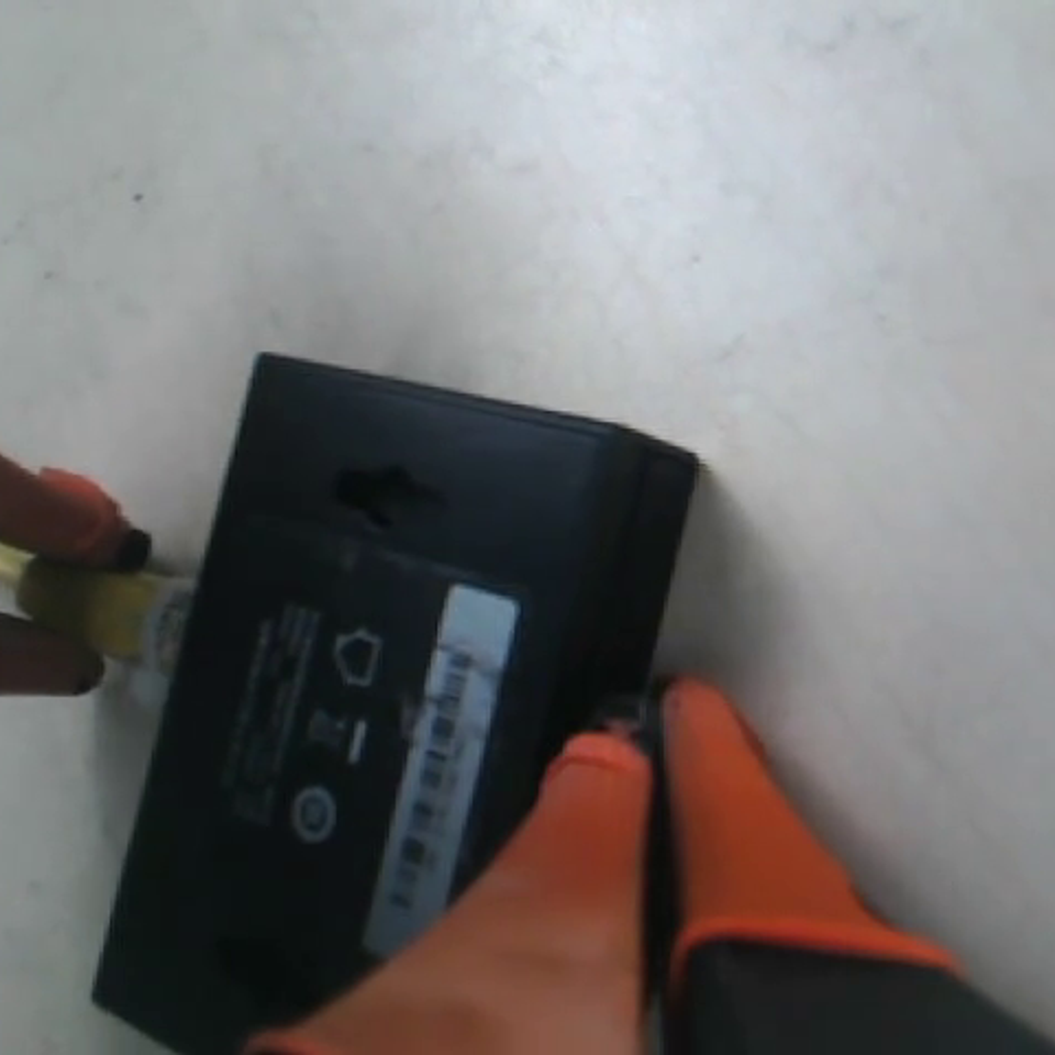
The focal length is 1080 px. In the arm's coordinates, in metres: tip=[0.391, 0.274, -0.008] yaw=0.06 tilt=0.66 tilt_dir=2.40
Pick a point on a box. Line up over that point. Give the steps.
Box: pixel (407, 660)
Going straight down, the gripper lands at: (688, 761)
Error right in the picture ≈ -0.019 m
Error up in the picture ≈ 0.011 m
Picture right, in the arm's axes = (cos(yaw), sin(yaw)) = (cos(0.06), sin(0.06)) = (0.998, 0.060)
Picture up, in the arm's axes = (-sin(yaw), cos(yaw)) = (-0.060, 0.998)
Move = error right × picture right + error up × picture up = -0.019 × (0.998, 0.060) + 0.011 × (-0.060, 0.998) = (-0.020, 0.010) m
Target = tip + move = (0.391, 0.274) + (-0.020, 0.010) = (0.371, 0.284) m
Distance to move = √((-0.020)² + 0.010²) = 0.022 m
Lined up to begin with (within 0.02 m)? 0.022 ≥ 0.02, so no
